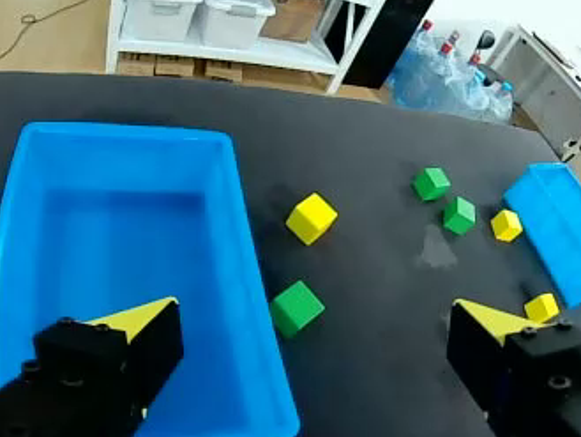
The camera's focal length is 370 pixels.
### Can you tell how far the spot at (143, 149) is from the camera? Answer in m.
Close to 0.27 m.

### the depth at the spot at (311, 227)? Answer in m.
The depth is 0.33 m.

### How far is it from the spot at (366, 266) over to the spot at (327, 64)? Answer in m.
About 1.58 m.

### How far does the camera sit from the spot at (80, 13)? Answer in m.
Roughly 1.49 m.

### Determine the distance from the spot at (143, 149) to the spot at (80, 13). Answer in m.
Around 1.85 m.

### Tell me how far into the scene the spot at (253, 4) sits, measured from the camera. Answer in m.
It's about 1.34 m away.

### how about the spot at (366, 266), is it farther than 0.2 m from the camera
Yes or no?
Yes.

